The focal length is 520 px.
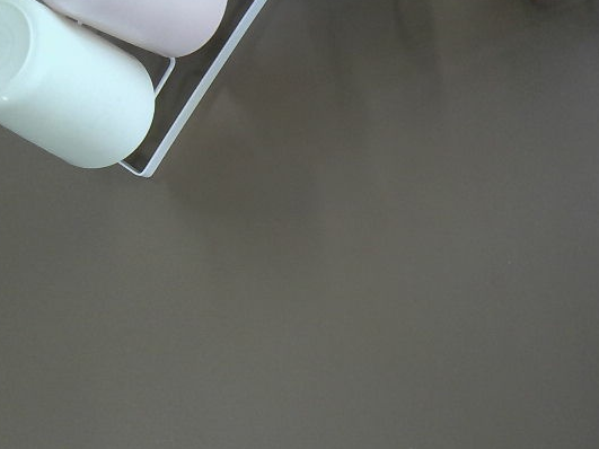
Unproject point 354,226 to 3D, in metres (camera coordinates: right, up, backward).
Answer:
(0.040, -0.001, -0.380)

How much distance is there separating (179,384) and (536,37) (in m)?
0.359

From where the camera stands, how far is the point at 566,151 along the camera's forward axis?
35.8 centimetres

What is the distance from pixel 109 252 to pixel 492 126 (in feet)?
0.982

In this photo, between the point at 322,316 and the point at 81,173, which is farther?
the point at 81,173

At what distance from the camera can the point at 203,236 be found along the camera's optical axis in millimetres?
398

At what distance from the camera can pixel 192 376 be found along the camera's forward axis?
1.299 feet

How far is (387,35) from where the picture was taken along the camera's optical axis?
381 millimetres

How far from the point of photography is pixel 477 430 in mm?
361

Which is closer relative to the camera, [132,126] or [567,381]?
[132,126]

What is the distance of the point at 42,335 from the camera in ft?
1.369

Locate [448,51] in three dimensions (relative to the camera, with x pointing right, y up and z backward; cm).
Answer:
(10.6, 12.3, -37.4)

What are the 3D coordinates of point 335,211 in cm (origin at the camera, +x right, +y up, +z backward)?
(2.6, 0.9, -38.3)

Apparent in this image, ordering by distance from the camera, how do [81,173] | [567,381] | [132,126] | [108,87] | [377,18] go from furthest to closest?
[81,173] > [377,18] > [567,381] > [132,126] > [108,87]

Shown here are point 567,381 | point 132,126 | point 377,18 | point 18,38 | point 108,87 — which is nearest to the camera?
point 18,38

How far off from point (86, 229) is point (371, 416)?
26.0 cm

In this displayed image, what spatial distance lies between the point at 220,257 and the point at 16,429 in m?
0.219

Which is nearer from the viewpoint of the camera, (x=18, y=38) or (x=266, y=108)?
(x=18, y=38)

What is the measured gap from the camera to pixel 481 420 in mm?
361

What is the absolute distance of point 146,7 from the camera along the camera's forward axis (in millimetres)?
270

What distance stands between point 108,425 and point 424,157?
31.5 cm

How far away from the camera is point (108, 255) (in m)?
0.411

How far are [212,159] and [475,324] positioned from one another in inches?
8.90
